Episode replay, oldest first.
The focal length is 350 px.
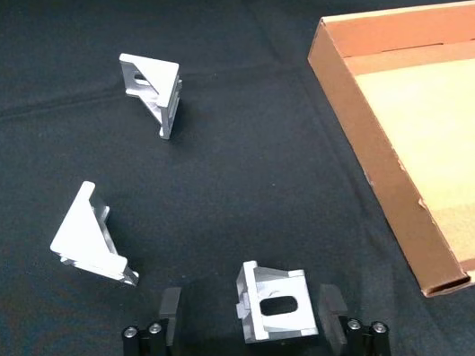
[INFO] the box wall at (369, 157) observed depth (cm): 23.9
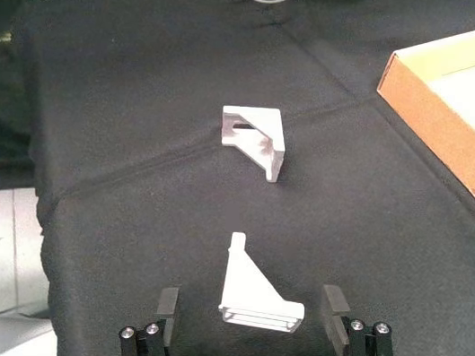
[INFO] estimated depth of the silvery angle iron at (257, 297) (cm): 17.0
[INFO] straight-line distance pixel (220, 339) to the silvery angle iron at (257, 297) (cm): 4.1
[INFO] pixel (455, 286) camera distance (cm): 21.5
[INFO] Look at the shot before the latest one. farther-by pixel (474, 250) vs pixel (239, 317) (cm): 3.7
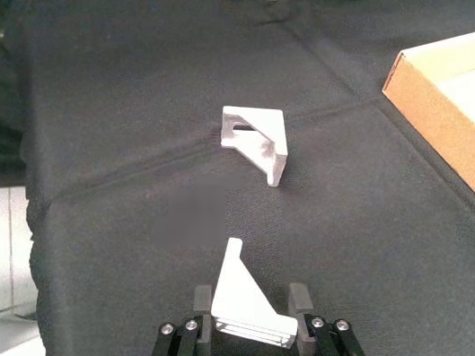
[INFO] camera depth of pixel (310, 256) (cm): 21.3
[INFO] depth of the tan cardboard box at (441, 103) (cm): 25.1
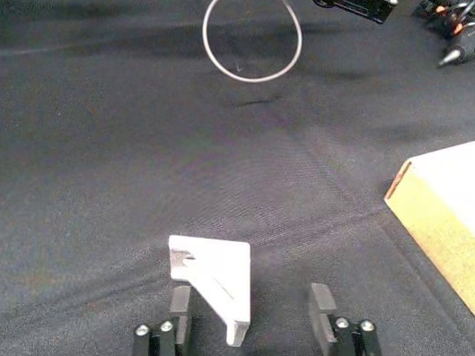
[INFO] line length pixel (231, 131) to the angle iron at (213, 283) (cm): 13.6
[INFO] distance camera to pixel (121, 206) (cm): 22.2
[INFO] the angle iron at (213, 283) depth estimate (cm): 17.4
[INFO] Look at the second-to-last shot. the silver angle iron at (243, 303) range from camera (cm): 15.2
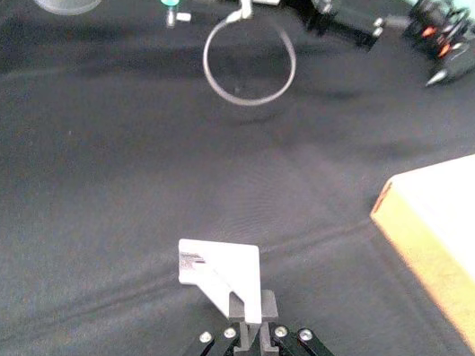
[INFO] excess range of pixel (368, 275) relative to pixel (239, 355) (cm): 10.1
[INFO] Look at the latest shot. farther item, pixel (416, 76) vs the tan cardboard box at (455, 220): pixel (416, 76)
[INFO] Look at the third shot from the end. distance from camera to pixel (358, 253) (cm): 21.7
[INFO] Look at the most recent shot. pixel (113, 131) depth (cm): 29.9
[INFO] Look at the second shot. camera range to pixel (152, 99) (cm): 29.2
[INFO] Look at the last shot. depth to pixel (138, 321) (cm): 19.7
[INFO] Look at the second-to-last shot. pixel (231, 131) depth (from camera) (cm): 27.6
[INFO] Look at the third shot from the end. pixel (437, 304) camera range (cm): 20.2
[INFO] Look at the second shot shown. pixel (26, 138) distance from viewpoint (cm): 104.0
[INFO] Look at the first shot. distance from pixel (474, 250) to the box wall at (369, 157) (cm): 8.8
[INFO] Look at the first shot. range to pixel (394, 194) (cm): 22.1
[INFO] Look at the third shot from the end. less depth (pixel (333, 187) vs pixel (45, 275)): pixel (45, 275)
